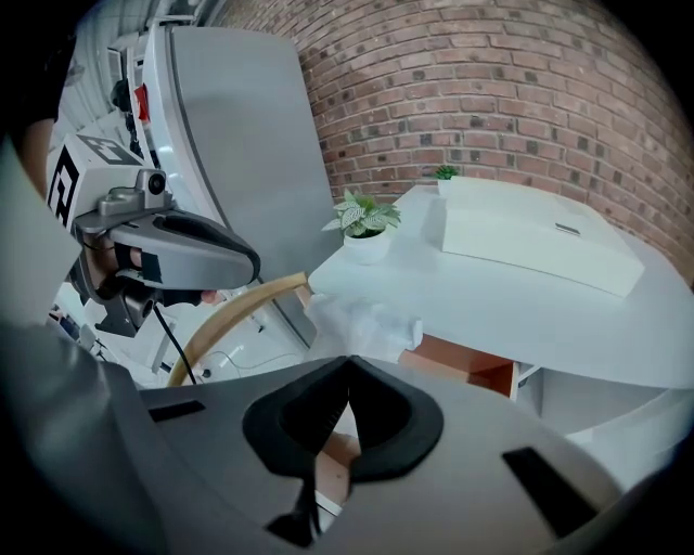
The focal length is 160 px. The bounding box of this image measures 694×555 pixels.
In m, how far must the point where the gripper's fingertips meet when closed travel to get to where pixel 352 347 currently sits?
0.02

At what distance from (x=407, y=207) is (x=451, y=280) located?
27.1cm

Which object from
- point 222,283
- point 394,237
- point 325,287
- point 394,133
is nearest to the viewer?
point 222,283

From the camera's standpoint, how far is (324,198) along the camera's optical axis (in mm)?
724

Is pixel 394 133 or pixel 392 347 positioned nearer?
pixel 392 347

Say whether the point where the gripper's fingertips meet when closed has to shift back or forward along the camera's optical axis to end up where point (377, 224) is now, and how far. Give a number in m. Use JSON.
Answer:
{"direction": "forward", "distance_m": 0.073}

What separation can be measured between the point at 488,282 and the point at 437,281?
2.35 inches

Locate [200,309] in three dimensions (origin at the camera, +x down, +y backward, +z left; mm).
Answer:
(362, -1364, 1567)

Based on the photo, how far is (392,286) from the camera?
0.582 feet

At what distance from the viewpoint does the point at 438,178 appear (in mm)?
394

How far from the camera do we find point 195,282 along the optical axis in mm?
82

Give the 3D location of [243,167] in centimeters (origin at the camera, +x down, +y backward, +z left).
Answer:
(-33.1, -39.8, 32.2)

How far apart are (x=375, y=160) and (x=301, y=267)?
555 mm

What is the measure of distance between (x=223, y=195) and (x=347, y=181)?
548mm

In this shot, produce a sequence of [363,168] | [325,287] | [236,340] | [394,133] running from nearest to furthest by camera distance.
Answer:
[325,287] < [394,133] < [363,168] < [236,340]

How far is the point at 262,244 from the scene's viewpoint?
52.6cm

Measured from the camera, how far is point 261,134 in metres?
0.40

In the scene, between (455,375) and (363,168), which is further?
(363,168)

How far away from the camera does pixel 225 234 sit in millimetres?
113

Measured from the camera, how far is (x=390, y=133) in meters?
0.50

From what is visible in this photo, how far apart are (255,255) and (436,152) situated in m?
0.67

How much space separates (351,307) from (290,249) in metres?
0.57

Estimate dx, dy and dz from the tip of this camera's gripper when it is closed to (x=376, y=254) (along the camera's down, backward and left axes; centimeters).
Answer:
(-7.9, -9.0, -4.2)

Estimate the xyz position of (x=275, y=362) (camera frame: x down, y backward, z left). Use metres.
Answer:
(0.527, -0.873, 0.437)

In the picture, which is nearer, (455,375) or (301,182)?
(455,375)

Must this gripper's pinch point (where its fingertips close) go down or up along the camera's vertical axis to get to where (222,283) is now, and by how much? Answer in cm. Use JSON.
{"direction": "up", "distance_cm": 4.8}

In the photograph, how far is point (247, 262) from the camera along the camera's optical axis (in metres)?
0.10
